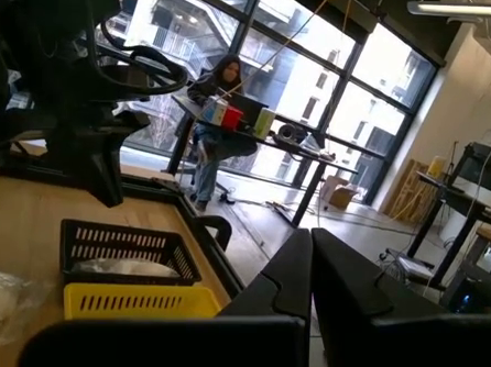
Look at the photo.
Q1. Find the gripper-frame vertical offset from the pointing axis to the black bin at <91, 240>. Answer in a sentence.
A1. Go 17.9 cm down.

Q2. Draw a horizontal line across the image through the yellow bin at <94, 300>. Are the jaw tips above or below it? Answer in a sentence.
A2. The jaw tips appear above the yellow bin at <94, 300> in the image.

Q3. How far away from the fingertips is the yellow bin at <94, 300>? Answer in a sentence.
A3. It measures 32.2 cm.

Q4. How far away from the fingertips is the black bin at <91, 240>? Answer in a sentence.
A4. It measures 43.5 cm.

